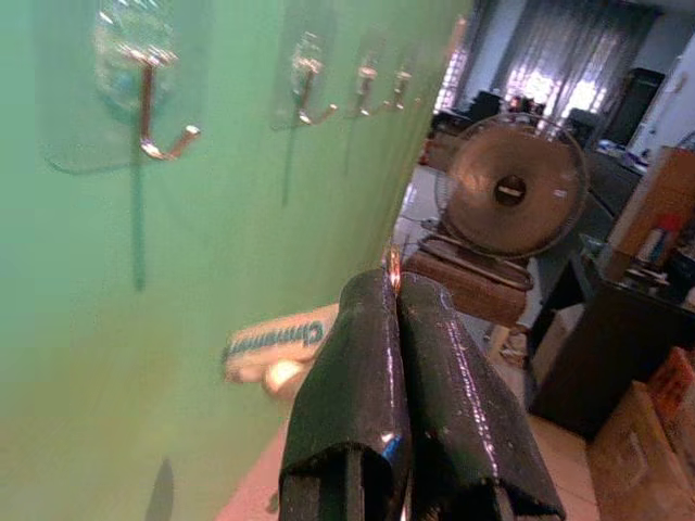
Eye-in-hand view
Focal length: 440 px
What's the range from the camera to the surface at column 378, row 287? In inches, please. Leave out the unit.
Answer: 3.4
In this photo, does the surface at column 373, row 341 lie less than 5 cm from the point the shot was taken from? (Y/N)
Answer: N
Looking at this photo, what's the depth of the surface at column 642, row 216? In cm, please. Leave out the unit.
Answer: 116.8
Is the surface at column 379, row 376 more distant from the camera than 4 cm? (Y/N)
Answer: Y
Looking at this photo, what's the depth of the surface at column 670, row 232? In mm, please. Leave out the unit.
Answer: 1128
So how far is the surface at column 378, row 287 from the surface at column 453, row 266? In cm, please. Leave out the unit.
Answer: 121.7
